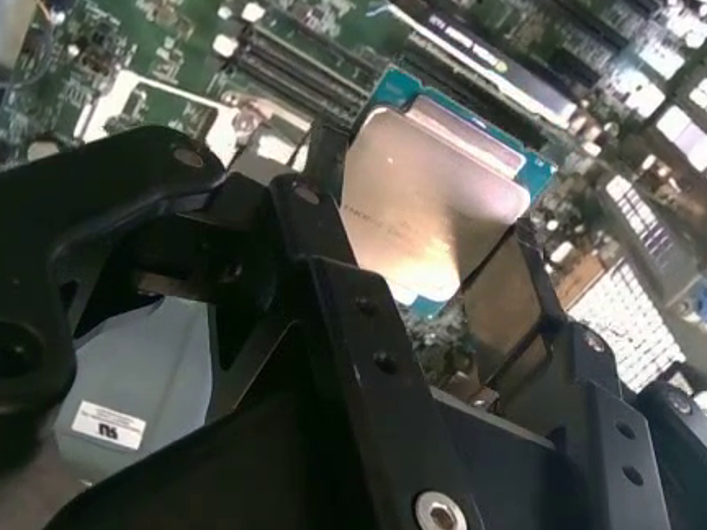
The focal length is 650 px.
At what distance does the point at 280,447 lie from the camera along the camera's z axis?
7.3 cm

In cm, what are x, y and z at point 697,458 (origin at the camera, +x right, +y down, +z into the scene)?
(5.4, 3.1, 9.9)

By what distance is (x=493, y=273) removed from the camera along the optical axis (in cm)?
14.7

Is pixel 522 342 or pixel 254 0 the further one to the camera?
pixel 254 0

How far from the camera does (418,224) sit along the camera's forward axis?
14.1cm

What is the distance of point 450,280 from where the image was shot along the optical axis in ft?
0.499

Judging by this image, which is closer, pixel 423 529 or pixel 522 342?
pixel 423 529

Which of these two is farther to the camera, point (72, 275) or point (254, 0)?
point (254, 0)

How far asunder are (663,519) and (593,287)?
28.3 centimetres

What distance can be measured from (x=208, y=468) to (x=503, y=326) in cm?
8.2

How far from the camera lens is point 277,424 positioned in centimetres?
7.6

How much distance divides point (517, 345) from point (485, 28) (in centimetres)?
22.3

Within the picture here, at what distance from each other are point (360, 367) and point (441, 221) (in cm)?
6.9

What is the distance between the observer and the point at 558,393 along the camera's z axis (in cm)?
10.4

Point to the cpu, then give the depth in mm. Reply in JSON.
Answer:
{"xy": [426, 208], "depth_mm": 138}

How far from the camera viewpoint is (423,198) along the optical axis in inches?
5.39

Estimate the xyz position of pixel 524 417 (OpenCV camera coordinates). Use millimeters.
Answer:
(29, 26, 110)

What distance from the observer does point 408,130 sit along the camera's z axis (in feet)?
0.432
